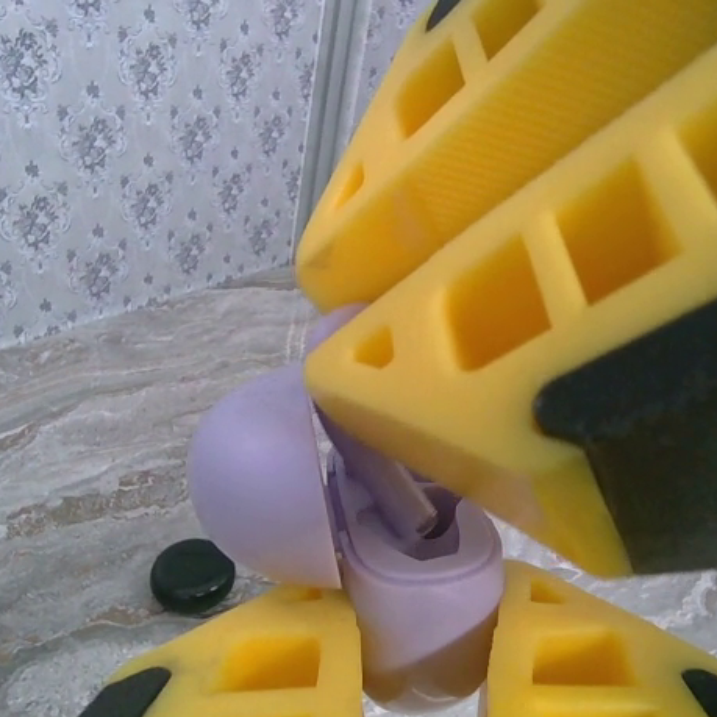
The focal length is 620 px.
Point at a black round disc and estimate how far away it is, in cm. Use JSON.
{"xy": [192, 577], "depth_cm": 36.2}
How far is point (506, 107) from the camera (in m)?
0.064
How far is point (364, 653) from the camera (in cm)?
7.7
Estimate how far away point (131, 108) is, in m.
0.571
